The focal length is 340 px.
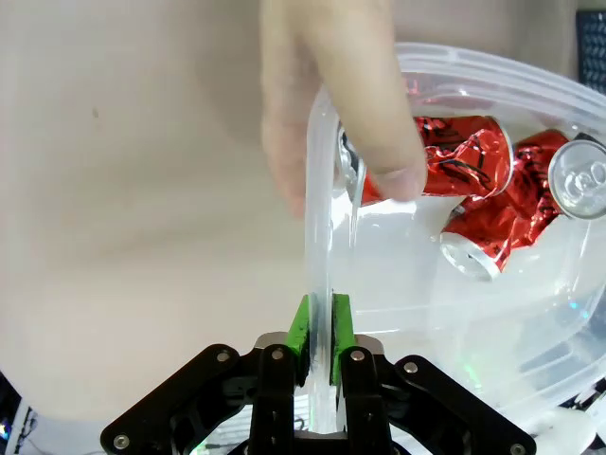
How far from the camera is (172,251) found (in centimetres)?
33.1

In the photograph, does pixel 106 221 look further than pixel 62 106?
Yes

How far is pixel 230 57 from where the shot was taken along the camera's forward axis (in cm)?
26.2

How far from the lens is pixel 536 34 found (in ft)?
0.980

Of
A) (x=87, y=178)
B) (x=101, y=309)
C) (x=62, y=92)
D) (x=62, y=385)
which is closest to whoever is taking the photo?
(x=62, y=92)

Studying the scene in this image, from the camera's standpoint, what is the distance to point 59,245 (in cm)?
29.9

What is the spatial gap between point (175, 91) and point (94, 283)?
0.223 m

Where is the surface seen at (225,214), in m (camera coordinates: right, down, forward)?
(-0.075, -0.017, 0.327)

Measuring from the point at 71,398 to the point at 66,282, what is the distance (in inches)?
9.14

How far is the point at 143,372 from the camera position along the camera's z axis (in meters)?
0.396

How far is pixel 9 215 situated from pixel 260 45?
310 mm

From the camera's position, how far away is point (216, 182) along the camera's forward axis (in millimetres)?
310

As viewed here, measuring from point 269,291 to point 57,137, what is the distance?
0.901 ft

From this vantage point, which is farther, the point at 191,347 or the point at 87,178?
the point at 191,347

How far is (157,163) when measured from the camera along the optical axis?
29.0cm

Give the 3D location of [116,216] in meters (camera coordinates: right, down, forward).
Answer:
(-0.182, -0.016, 0.302)

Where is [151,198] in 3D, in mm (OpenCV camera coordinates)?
(-144, -32, 303)

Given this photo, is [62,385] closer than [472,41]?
No

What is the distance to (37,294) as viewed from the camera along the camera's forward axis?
1.034 ft

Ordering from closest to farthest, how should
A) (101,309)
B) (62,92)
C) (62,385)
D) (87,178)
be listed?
1. (62,92)
2. (87,178)
3. (101,309)
4. (62,385)

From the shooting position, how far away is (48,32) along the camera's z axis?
0.207 m

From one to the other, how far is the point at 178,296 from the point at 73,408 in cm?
31.4

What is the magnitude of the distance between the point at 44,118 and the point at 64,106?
25 mm
